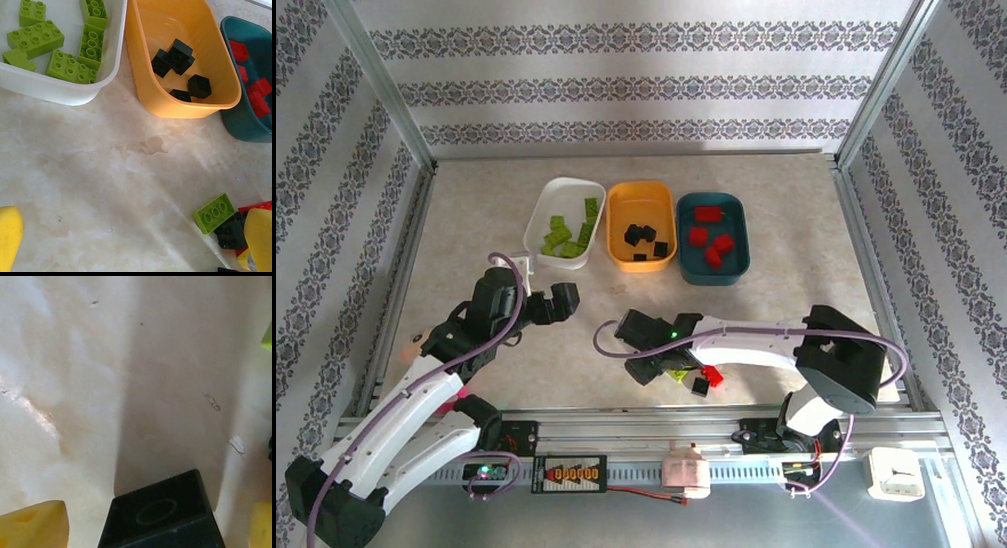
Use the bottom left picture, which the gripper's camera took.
(1) What is the current distance between the fingertips and the small black brick at pixel x=164, y=544 (cm)? Digits only.
Solution: 1.4
